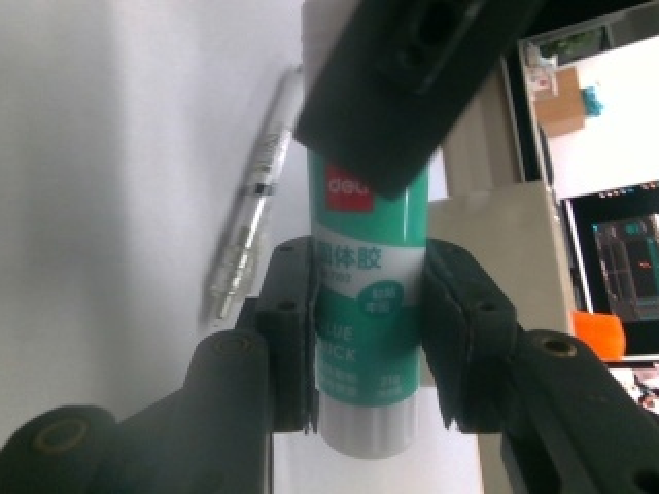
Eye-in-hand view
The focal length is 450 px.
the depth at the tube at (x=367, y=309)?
8.9 centimetres
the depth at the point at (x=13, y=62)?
11.1 centimetres
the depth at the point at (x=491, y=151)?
151.4 centimetres
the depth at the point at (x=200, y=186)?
16.2 centimetres
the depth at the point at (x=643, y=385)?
150.3 centimetres
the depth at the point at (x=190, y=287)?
15.0 centimetres
